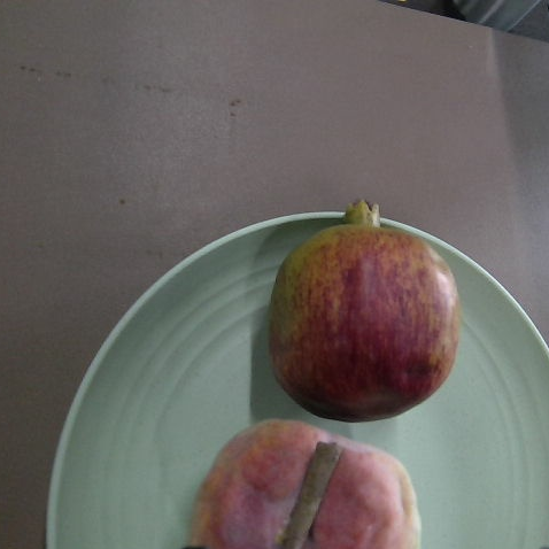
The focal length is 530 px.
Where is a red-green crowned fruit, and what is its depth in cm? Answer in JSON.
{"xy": [364, 310], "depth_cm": 17.9}
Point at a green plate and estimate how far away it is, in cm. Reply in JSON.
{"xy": [178, 378], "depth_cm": 21.4}
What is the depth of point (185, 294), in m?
0.213
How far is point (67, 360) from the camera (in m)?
0.211
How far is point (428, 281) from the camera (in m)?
0.191
